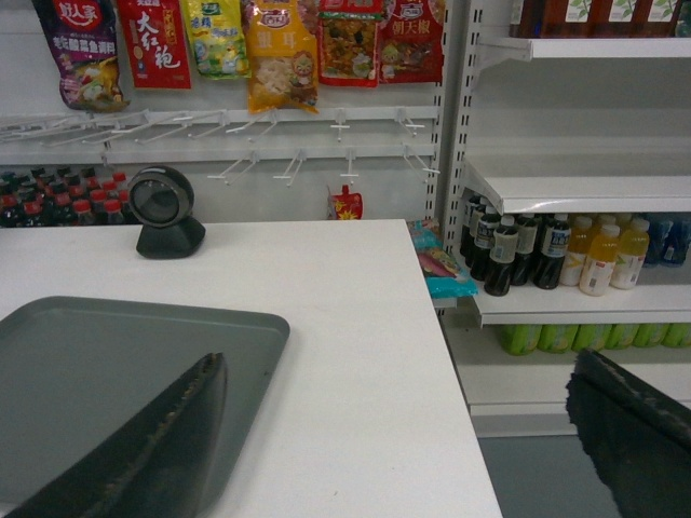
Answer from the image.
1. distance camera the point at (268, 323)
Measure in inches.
19.7 inches
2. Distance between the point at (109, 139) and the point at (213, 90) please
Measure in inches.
12.0 inches
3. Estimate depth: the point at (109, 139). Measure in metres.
1.096 metres
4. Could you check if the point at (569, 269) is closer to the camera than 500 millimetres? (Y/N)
N
